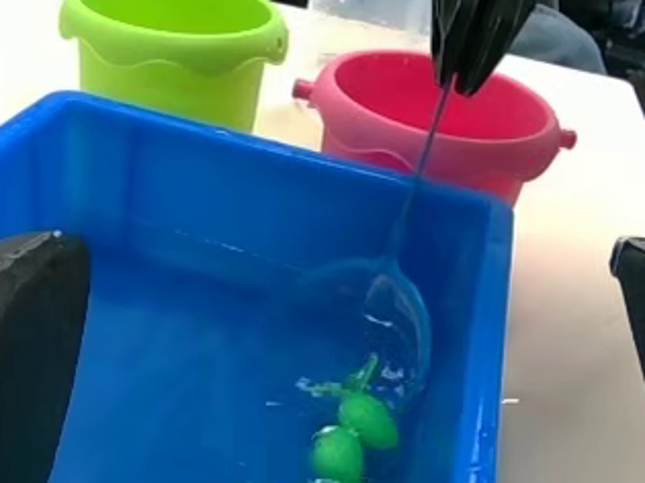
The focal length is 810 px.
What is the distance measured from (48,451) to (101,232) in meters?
0.270

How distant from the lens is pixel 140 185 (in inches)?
13.01

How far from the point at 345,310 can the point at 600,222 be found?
0.700 feet

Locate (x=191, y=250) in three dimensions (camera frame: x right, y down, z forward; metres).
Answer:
(-0.055, 0.004, 0.337)

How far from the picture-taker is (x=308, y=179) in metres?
0.305

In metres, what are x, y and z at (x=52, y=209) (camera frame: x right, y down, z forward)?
(-0.111, -0.013, 0.327)

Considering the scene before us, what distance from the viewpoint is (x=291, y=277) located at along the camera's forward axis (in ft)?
1.067

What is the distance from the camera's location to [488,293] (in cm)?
24.6

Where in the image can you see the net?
(394, 308)

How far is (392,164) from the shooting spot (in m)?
0.323

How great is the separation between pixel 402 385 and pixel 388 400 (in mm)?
10

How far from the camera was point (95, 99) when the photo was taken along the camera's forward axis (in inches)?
12.72

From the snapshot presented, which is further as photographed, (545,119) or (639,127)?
(639,127)

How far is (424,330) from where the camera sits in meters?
0.299

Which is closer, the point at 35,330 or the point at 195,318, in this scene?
the point at 35,330

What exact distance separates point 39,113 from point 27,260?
0.811 feet

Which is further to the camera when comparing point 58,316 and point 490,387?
point 490,387

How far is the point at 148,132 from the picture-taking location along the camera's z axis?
31.8 cm
